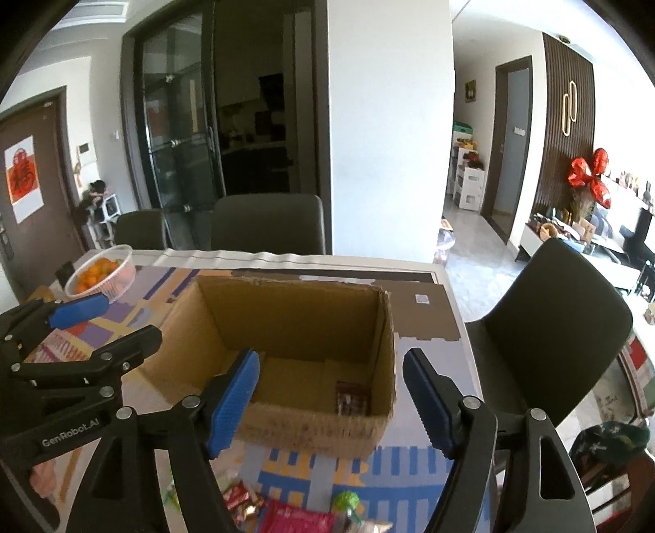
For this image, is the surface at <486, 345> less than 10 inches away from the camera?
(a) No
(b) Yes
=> a
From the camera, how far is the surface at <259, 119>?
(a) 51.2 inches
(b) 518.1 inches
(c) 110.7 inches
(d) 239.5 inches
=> c
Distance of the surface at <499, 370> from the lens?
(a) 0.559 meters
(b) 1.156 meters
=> a
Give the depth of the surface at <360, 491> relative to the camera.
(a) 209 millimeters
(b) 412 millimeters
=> a
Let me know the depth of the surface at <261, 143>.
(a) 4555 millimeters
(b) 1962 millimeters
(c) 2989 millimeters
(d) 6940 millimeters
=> c
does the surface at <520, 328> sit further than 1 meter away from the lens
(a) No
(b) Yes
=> a
